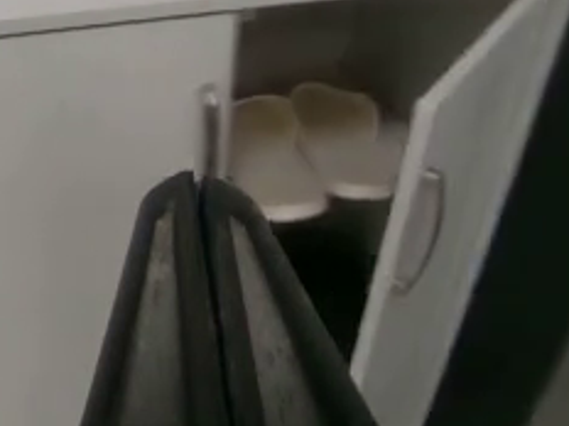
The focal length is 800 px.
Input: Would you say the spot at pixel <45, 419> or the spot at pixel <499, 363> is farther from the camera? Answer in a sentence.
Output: Between the spot at pixel <499, 363> and the spot at pixel <45, 419>, the one that lies farther from the camera is the spot at pixel <499, 363>.
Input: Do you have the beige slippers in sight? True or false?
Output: True.
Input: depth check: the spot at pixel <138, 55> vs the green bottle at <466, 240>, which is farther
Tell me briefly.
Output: I can't see the green bottle here.
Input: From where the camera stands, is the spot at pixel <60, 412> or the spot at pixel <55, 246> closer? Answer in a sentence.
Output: In the comparison between the spot at pixel <60, 412> and the spot at pixel <55, 246>, the closer to the camera is the spot at pixel <55, 246>.
